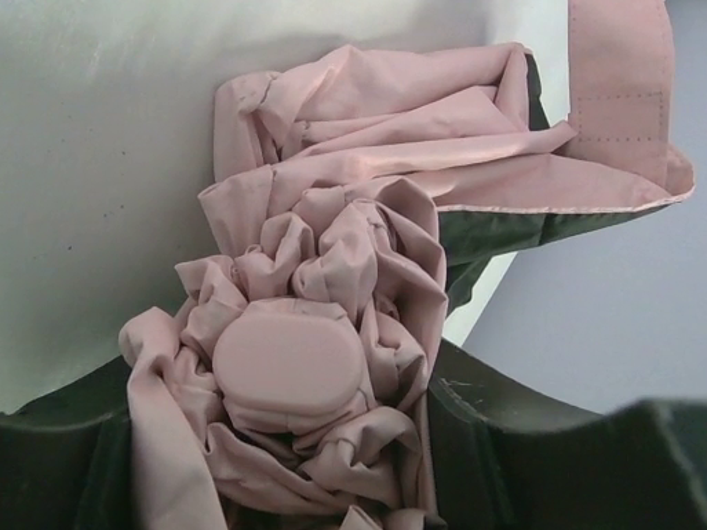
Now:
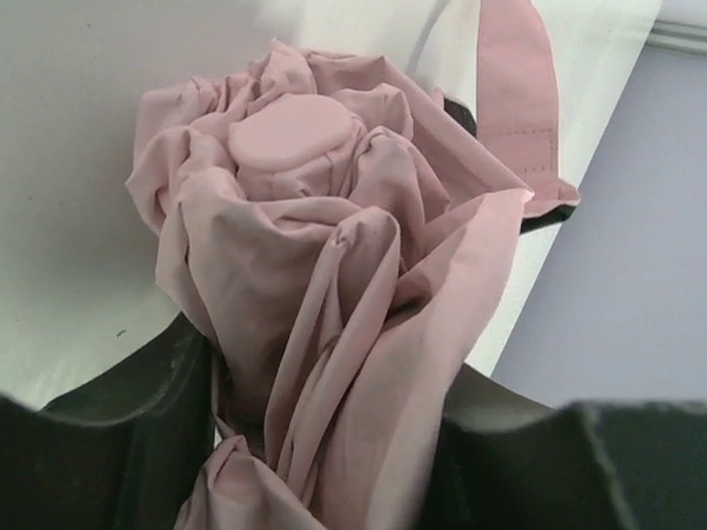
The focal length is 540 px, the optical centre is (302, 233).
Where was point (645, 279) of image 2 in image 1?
[643, 232]
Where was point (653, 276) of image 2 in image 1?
[652, 230]
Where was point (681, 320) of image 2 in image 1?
[674, 276]
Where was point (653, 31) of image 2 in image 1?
out of view
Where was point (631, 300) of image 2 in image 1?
[627, 252]
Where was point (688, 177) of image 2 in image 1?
[704, 127]
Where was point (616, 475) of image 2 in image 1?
on the gripper
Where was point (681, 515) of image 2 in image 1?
on the gripper
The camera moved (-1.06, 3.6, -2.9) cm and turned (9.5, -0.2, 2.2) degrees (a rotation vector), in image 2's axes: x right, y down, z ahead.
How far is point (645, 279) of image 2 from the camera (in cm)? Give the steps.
Same point in image 1: (643, 232)
Lens distortion: small
With the camera's turn undone = (643, 232) rotated by (-9.5, 0.2, -2.2) degrees = (651, 309)
Disparity in y = 309 - 279 = 30 px
Pixels from centre = 309 - 233 = 76 px
Depth = (focal length * move down - pixels from centre * move ahead) / disparity = (540 * 3.6 - 76 * (-2.9)) / 30 = (1944 - (-220.4)) / 30 = 2164.4 / 30 = 72.1 cm
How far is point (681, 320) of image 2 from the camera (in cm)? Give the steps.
Same point in image 1: (674, 276)
Lens distortion: too large to triangulate
Depth ~ 70.0 cm
